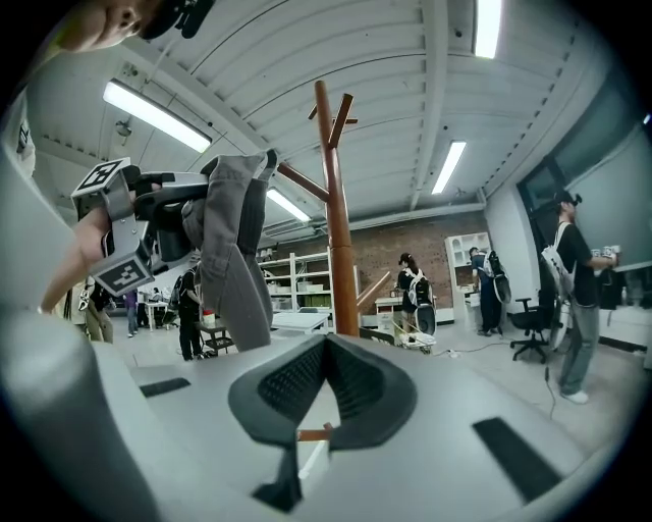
Depth check: is the pole located at (335, 236) in front of the spot at pixel (389, 191) from the camera's point of view? (yes/no)
Yes.

nearer the camera? the spot at pixel (209, 205) or the spot at pixel (206, 319)
The spot at pixel (209, 205) is in front.

At what distance from the camera does the spot at pixel (284, 147) appear?
It's roughly 5.1 feet from the lens.

i need the depth for the spot at pixel (276, 296)
The depth is 11.1 feet.

What's the straight distance from the spot at pixel (345, 250) over to the spot at pixel (206, 319)?
My estimate is 7.8 feet.

Which lies at the greater depth: the spot at pixel (308, 196) or the spot at pixel (345, 250)?
I'd go with the spot at pixel (308, 196).

